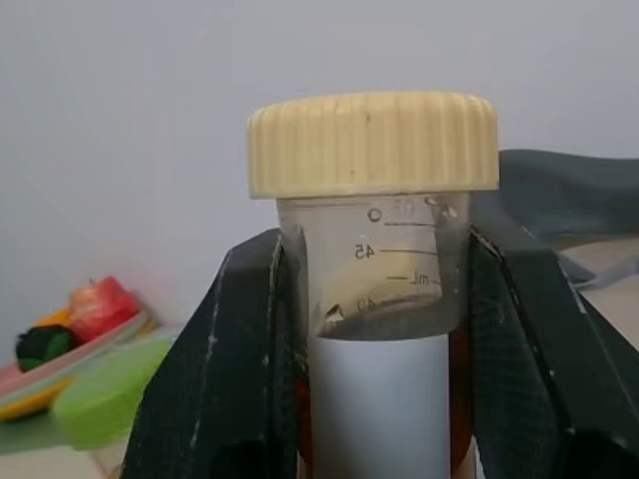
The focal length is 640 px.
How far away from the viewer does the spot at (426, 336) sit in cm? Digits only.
7.8
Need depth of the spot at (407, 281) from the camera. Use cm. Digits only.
7.8
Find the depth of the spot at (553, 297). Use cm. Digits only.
7.1
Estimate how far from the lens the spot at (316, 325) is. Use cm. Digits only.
8.1
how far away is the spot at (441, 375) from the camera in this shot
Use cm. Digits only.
8.0
